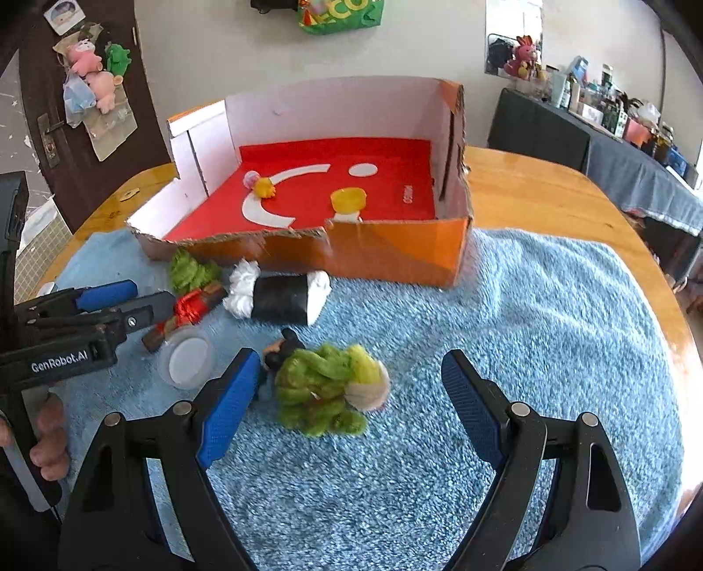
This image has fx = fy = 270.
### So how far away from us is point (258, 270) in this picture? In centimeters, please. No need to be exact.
17

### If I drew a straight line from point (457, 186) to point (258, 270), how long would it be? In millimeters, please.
150

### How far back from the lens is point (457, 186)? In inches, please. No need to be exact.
7

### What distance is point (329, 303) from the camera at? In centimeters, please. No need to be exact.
17

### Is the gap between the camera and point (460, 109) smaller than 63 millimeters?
nope

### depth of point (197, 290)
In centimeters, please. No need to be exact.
16

